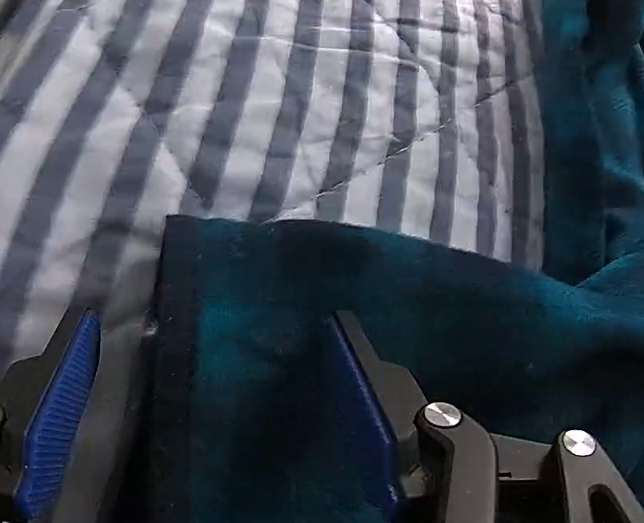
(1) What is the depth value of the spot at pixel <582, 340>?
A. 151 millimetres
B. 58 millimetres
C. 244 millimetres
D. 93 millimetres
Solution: A. 151 millimetres
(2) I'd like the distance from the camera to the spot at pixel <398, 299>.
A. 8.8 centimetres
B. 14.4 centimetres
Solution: B. 14.4 centimetres
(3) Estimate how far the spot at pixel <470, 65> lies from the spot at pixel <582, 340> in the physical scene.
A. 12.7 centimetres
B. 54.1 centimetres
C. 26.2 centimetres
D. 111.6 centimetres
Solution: A. 12.7 centimetres
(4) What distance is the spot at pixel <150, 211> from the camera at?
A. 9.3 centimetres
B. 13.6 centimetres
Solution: B. 13.6 centimetres
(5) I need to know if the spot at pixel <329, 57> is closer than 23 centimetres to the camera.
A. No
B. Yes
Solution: B. Yes
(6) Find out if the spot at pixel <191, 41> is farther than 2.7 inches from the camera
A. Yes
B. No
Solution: A. Yes
